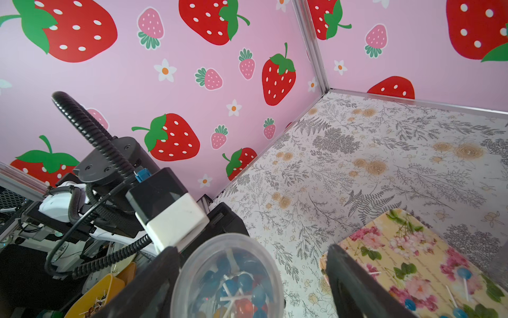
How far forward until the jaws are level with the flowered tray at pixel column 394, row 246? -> 18.2cm
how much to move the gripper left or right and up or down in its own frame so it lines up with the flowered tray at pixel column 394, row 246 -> right by 28.5cm, down by 22.2cm
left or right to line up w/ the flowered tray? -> right
